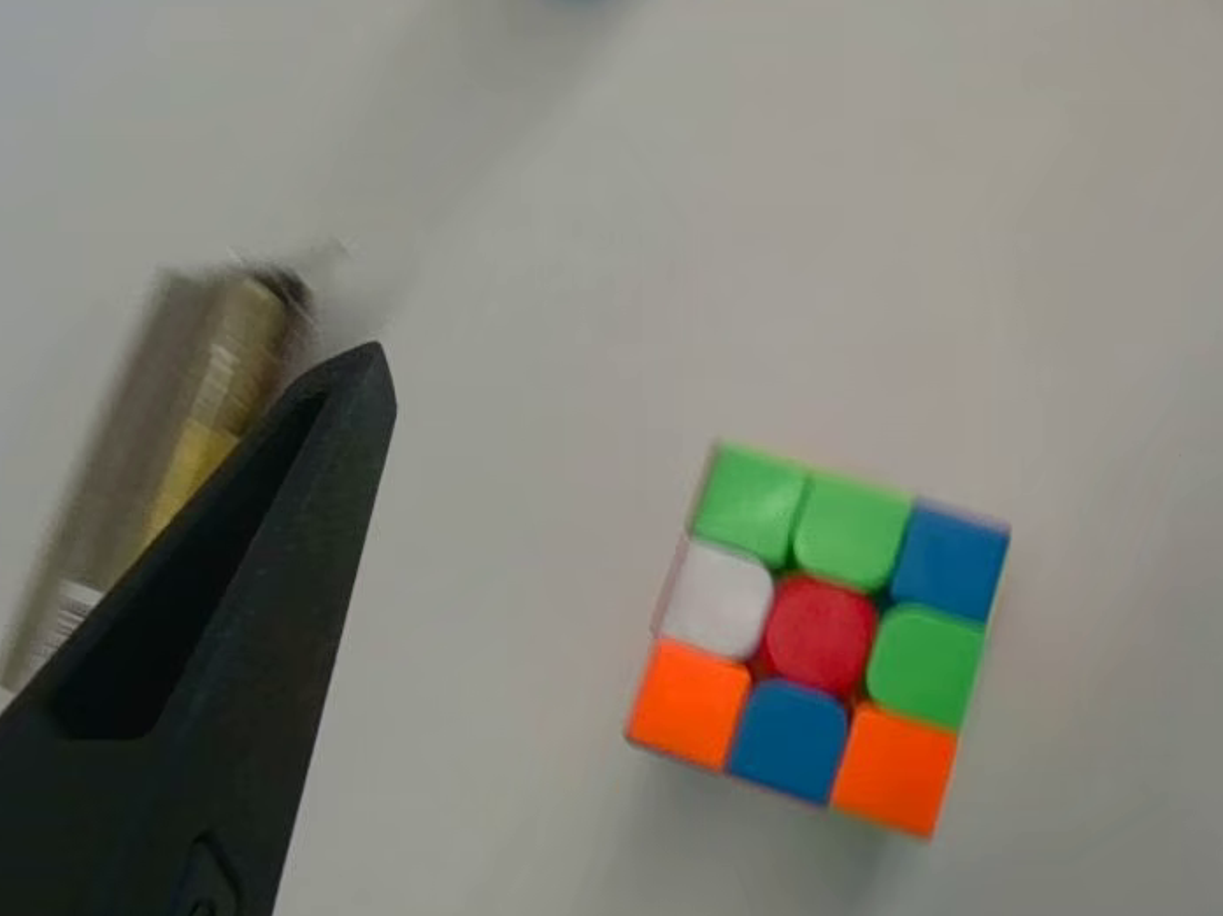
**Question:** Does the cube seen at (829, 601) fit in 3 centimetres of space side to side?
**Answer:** No.

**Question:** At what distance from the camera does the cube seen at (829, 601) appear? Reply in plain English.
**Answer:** It's about 19.9 centimetres away.

